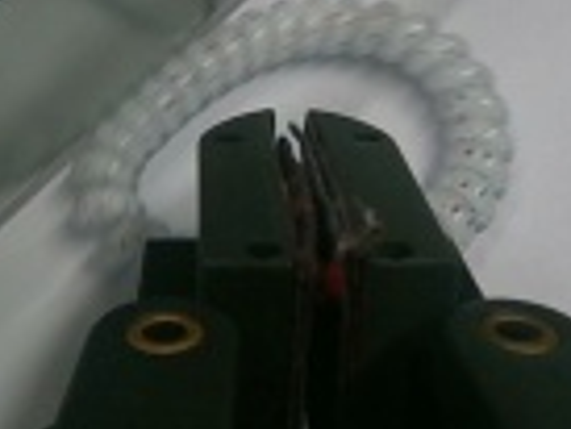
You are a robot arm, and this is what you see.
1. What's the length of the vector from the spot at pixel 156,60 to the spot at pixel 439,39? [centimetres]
4.5
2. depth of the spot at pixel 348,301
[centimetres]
7.9
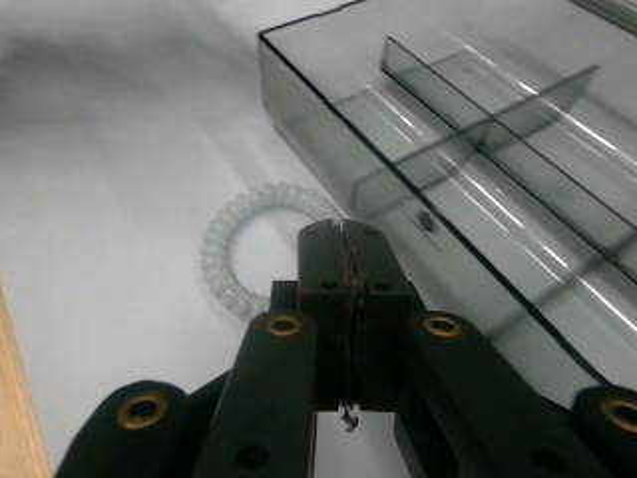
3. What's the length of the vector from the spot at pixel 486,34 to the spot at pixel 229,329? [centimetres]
19.6
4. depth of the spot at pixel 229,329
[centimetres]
13.5
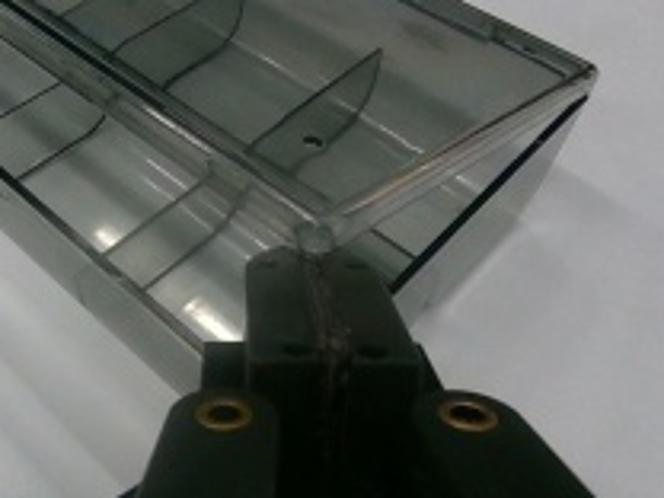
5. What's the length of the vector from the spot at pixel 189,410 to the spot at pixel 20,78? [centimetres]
19.9
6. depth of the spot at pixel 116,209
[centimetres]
20.1
